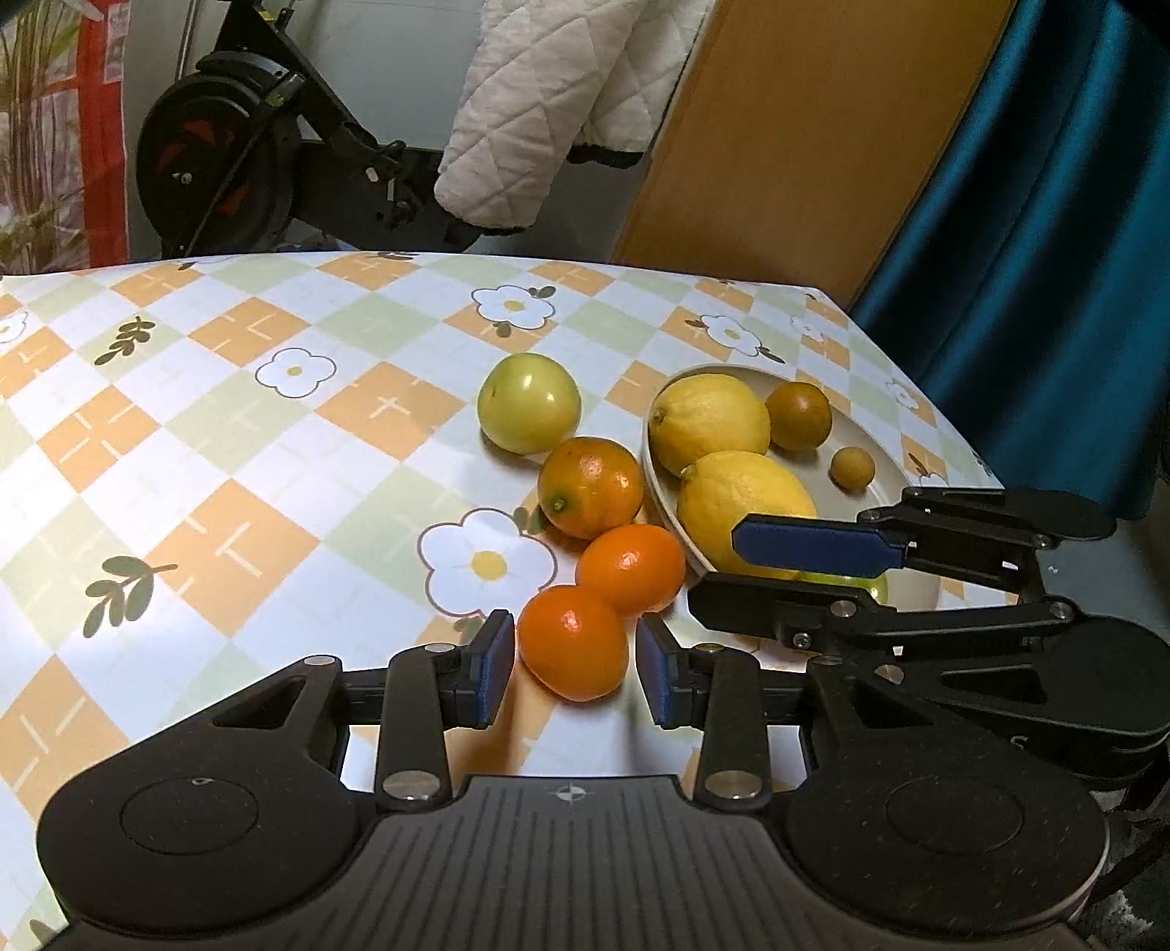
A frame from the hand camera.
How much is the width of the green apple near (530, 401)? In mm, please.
45 mm
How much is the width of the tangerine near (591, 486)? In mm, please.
43 mm
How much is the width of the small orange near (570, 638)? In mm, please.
42 mm
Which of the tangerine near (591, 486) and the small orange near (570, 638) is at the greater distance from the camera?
the tangerine
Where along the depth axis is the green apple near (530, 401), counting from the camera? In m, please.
0.232 m
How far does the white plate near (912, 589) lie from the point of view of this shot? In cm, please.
25.6 cm
